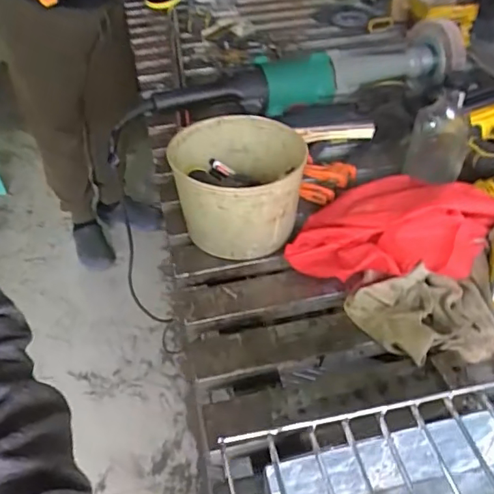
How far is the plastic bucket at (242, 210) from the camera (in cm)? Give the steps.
Opposite edges: (237, 115), (237, 260)
True size ≈ 18.0 cm
Size in pixels = 260 - 115 = 145 px
Focal length ≈ 510 px
Distance = focal length * true size / size in pixels = 510 * 18.0 / 145 = 63.3 cm
